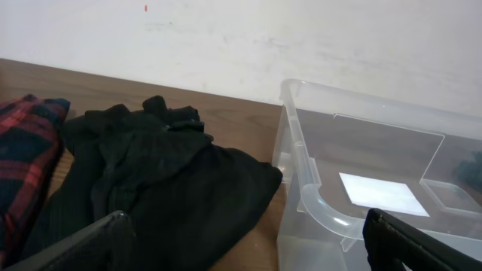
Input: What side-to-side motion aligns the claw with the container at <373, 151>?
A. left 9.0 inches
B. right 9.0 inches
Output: B.
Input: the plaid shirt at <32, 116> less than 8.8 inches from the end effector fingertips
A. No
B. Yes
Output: A.
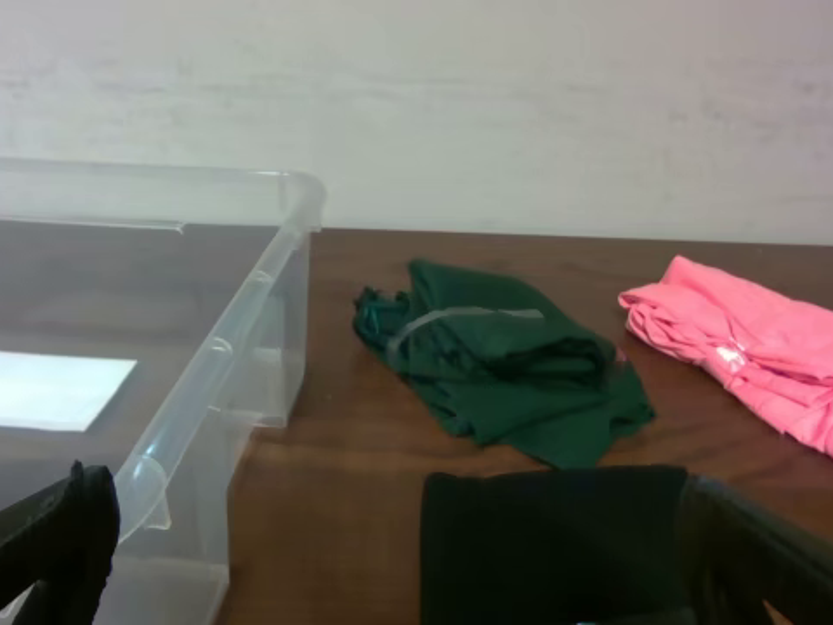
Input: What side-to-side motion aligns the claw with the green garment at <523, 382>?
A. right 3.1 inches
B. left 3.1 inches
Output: A.
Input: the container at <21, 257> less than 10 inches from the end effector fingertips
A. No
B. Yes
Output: A.
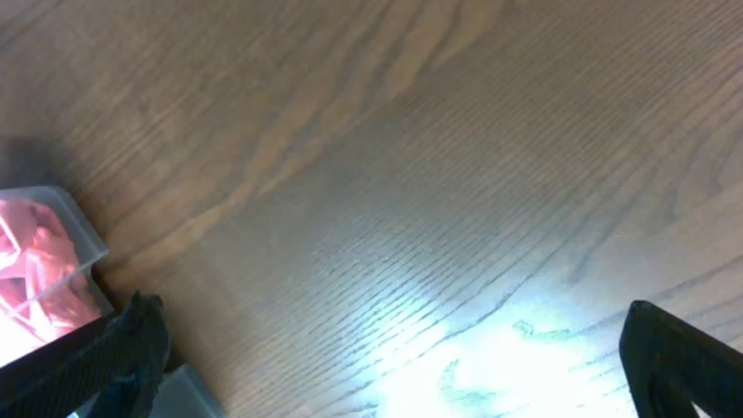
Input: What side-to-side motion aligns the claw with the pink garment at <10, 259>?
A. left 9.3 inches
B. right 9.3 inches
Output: A.
